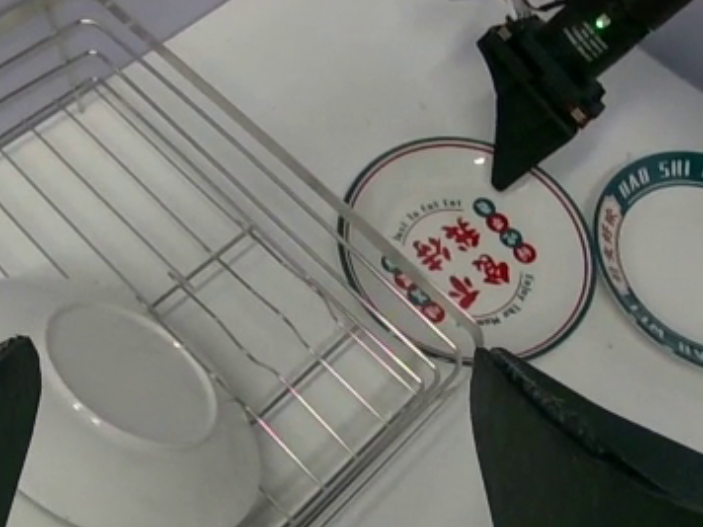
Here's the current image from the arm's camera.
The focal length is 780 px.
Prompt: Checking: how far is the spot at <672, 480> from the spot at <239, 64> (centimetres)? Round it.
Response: Approximately 64 centimeters.

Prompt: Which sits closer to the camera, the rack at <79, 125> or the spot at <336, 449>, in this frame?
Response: The spot at <336, 449> is the nearer one.

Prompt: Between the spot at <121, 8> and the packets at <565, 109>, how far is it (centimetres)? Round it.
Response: I can't spot any packets.

